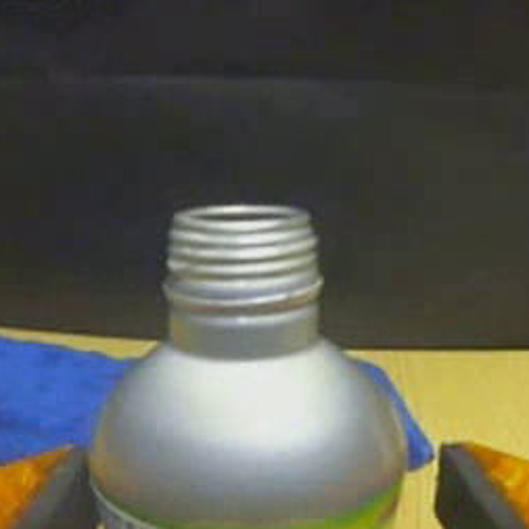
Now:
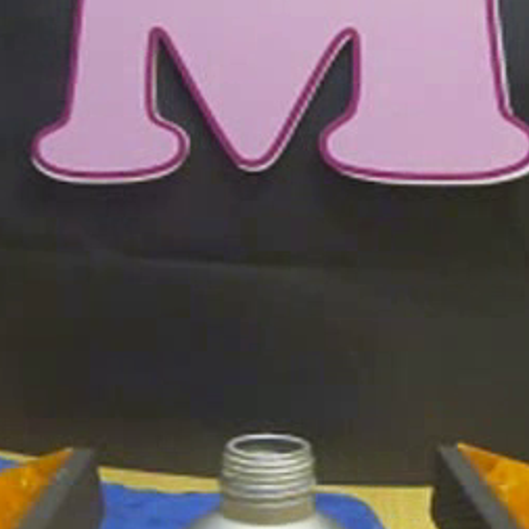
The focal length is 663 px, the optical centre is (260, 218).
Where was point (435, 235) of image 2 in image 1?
[449, 48]
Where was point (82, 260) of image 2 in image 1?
[49, 93]
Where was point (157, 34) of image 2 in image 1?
out of view
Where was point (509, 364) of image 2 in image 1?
out of view
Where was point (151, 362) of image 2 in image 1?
[131, 206]
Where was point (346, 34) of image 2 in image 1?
out of view
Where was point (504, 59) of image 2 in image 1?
out of view
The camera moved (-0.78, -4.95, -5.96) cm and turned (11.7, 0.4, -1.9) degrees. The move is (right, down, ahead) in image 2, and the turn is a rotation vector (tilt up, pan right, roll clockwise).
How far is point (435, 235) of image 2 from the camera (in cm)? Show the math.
Same point in image 1: (449, 48)
Lens distortion: too large to triangulate
Depth by eye ≈ 47.5 cm
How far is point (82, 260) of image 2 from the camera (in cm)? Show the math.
Same point in image 1: (49, 93)
Lens distortion: too large to triangulate
Depth by eye ≈ 50.5 cm
